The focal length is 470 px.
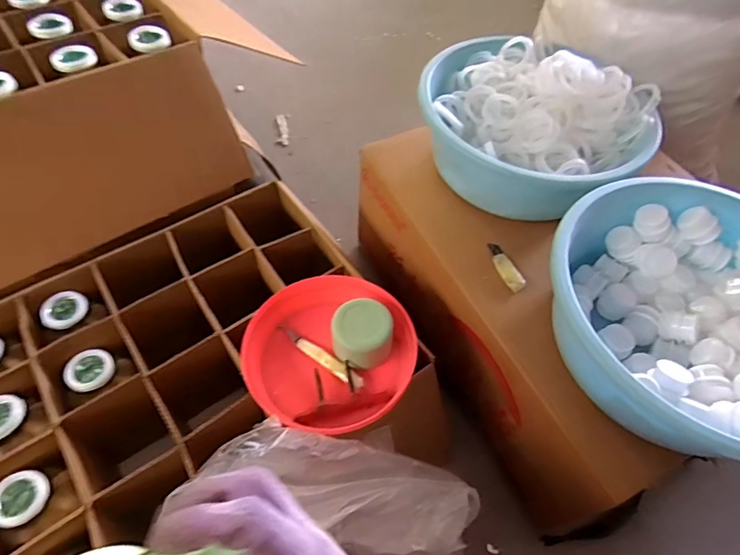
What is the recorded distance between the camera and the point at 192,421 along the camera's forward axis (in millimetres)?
781

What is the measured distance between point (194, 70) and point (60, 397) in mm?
533

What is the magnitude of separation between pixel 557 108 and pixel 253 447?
65.0cm

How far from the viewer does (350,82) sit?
1532 mm

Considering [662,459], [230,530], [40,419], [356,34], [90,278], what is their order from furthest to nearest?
[356,34], [90,278], [40,419], [662,459], [230,530]

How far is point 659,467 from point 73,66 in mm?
978

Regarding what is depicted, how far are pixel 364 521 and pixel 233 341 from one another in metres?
0.309

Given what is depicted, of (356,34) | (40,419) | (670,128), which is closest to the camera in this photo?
(40,419)

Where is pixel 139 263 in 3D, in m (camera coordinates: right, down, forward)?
(-0.402, -0.025, 0.830)

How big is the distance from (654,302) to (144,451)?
80.8 cm

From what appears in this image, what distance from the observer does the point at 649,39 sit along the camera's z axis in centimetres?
86.5

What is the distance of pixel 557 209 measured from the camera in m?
0.640

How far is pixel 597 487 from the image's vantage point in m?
0.546

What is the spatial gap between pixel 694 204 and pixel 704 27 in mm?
372

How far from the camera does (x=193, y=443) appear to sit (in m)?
0.593

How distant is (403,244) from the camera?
81.1cm

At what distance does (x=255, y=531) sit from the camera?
22.4cm

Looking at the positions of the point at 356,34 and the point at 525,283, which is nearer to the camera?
the point at 525,283

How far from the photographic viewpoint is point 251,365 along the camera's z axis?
625 mm

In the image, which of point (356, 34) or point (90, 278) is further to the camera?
point (356, 34)

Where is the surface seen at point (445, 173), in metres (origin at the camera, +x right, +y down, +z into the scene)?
(0.126, -0.170, 0.760)

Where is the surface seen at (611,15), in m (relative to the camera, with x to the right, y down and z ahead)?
(0.467, -0.504, 0.879)

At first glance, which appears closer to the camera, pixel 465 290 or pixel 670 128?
pixel 465 290
